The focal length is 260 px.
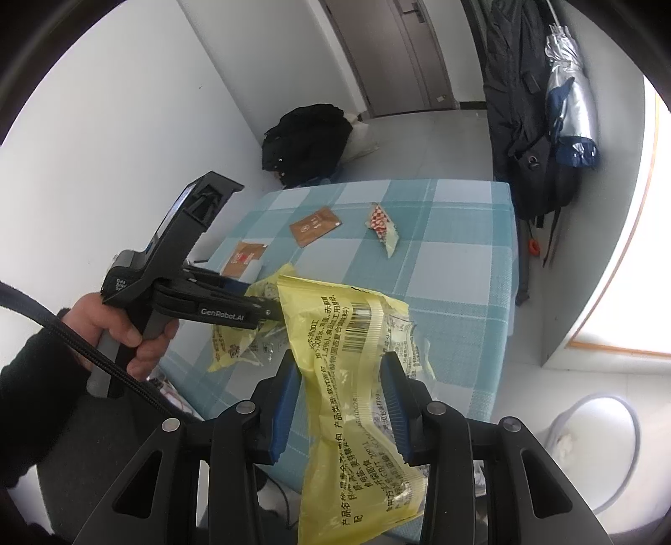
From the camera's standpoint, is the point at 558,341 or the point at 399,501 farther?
the point at 558,341

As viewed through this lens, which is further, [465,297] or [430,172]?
[430,172]

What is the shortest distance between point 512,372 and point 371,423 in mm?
557

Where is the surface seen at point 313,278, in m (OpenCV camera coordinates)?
(-0.032, -0.014, 0.288)

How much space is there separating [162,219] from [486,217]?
110.0cm

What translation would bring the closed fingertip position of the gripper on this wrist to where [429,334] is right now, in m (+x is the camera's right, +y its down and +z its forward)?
(0.068, -0.002, 0.067)

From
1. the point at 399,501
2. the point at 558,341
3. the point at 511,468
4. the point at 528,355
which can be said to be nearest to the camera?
the point at 511,468

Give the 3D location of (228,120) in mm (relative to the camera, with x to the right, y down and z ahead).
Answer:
(-566, -849, 987)

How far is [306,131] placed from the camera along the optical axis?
102.5 cm

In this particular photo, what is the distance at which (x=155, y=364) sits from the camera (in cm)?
17.4

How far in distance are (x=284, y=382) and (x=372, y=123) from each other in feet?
8.093

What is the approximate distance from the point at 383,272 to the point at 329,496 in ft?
0.675

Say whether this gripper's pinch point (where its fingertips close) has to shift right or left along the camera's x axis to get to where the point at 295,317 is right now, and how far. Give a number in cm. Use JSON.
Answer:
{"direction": "left", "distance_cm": 2.3}

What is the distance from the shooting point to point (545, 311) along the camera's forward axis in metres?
0.514

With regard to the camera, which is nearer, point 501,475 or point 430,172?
point 501,475

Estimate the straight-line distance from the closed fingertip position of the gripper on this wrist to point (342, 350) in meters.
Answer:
0.015

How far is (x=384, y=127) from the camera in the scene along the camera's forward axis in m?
1.799

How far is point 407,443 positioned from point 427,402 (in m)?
0.019

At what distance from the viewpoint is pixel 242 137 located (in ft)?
3.568

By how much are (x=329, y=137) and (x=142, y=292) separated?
46.21 inches

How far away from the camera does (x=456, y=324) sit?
191 millimetres

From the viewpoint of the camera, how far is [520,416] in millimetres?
421

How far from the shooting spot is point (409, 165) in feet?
4.089

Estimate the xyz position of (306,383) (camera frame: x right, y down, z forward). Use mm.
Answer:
(-16, 42, 113)

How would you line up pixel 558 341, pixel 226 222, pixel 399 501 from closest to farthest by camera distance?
pixel 399 501 → pixel 558 341 → pixel 226 222

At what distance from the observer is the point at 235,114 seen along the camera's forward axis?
1.007 meters

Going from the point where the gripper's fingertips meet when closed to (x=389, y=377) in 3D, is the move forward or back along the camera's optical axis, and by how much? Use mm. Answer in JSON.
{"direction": "back", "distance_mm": 29}
